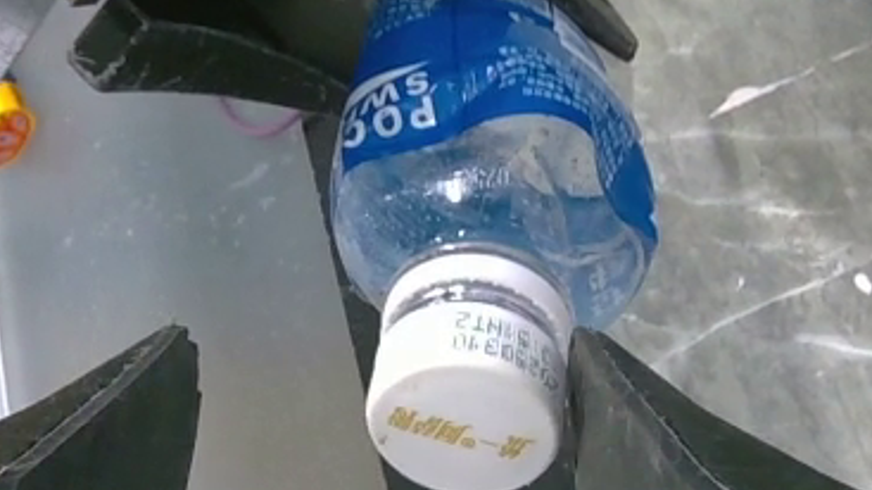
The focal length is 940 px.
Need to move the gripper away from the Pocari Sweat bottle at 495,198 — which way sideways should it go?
left
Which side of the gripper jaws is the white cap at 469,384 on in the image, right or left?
right
